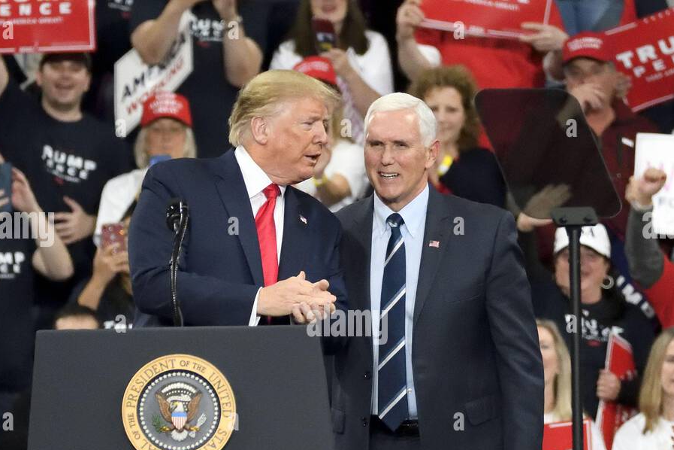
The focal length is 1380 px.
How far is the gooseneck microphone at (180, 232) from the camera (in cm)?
261.5
